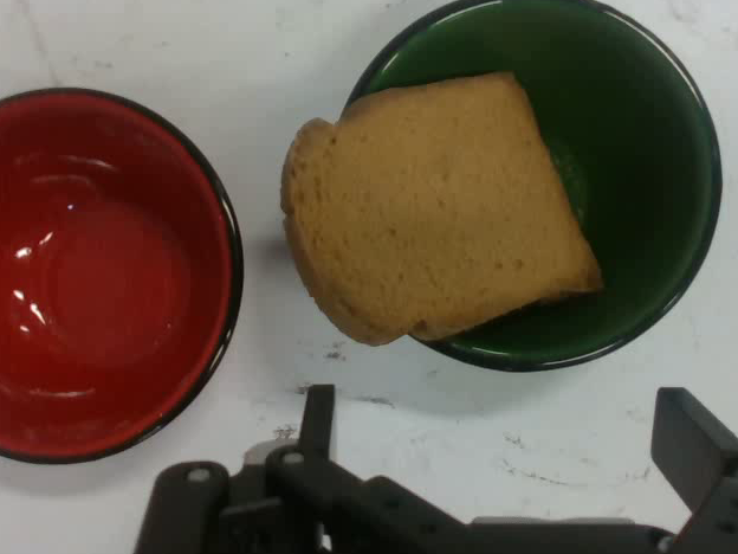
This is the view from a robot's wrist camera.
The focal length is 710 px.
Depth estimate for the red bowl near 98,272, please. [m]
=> 0.35
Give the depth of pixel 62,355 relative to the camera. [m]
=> 0.34
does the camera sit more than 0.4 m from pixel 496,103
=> No
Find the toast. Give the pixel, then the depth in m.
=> 429,213, 0.27 m
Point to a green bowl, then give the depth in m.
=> 636,160, 0.31 m
